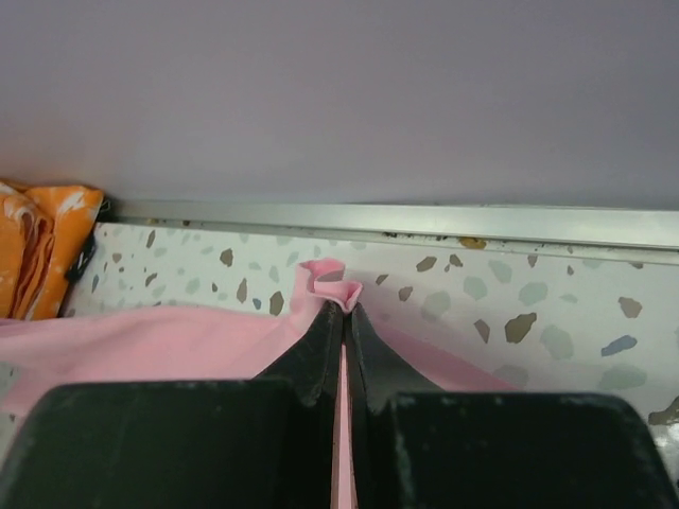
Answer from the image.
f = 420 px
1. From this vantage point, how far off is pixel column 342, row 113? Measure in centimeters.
approximately 20.4 centimeters
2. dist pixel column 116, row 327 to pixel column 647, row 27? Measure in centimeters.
approximately 43.7 centimeters
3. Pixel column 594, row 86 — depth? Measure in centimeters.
approximately 14.7 centimeters
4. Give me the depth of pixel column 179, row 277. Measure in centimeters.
approximately 39.7 centimeters
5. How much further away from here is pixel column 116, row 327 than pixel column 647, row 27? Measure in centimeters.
approximately 28.0 centimeters
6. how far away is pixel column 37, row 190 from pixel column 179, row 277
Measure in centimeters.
approximately 32.1 centimeters
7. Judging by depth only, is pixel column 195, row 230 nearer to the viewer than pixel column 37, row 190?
yes
